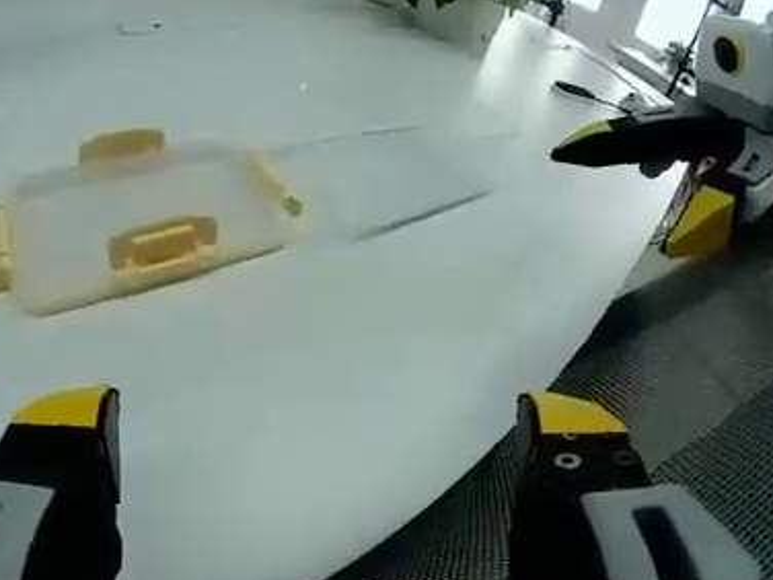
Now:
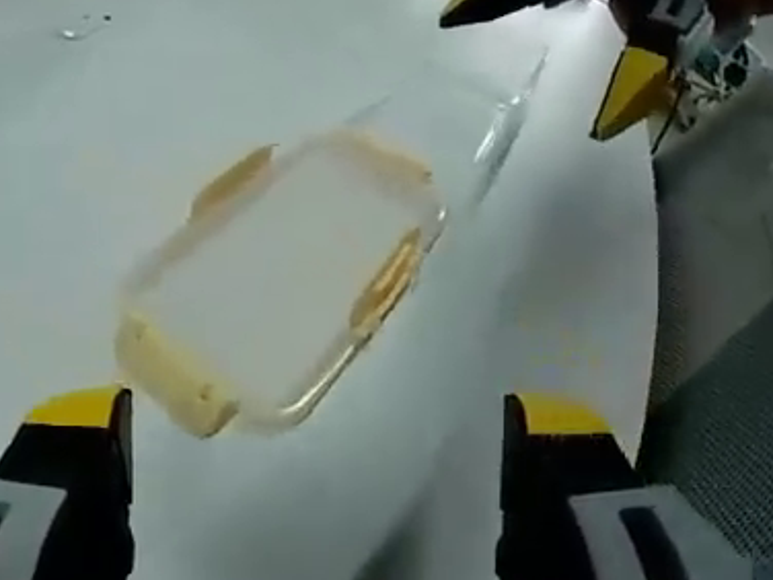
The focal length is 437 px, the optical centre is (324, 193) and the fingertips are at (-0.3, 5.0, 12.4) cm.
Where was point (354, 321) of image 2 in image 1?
[114, 263]
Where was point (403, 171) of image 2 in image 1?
[273, 197]
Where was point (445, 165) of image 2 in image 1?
[327, 208]
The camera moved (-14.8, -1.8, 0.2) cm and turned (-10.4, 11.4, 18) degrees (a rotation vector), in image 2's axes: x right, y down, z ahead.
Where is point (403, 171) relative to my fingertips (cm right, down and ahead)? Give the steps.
Match in image 1: (273, 197)
Lens distortion: small
Corrected for the turn = (273, 197) rotated by (10.4, -11.4, -18) degrees = (173, 147)
Disparity in x = 173 - 403 = -230 px
Pixels from centre = 173 - 324 = -151 px
Depth = (focal length * move right - pixels from centre * move ahead) / disparity = (437 * (-14.8) - (-151) * 0.2) / (-230) = (-6467.6 - (-30.2)) / (-230) = -6437.4 / (-230) = 28.0 cm
Right of the camera = (x - centre x) * depth / focal length = (403 - 324) * 28.0 / 437 = 5.1 cm
Down from the camera = (y - centre y) * depth / focal length = (171 - 193) * 28.0 / 437 = -1.4 cm
From the fingertips = (right, down, depth) - fingertips = (5.1, -1.4, 28.0) - (-0.3, 5.0, 12.4) = (5.4, -6.4, 15.6) cm
Would closing now pinch that exact spot? no
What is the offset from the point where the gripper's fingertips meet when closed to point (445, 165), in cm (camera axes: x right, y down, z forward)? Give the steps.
Match in image 1: (327, 208)
Lens distortion: small
Corrected for the turn = (327, 208) rotated by (10.4, -11.4, -18) degrees = (232, 141)
Disparity in x = 232 - 445 = -213 px
Pixels from centre = 232 - 324 = -92 px
Depth = (focal length * move right - pixels from centre * move ahead) / disparity = (437 * (-14.8) - (-92) * 0.2) / (-213) = (-6467.6 - (-18.4)) / (-213) = -6449.2 / (-213) = 30.3 cm
Right of the camera ≈ 8.6 cm
Down from the camera ≈ -2.0 cm
From the fingertips = (right, down, depth) - fingertips = (8.6, -2.0, 30.3) - (-0.3, 5.0, 12.4) = (8.9, -7.0, 17.9) cm
Would closing now pinch that exact spot? no
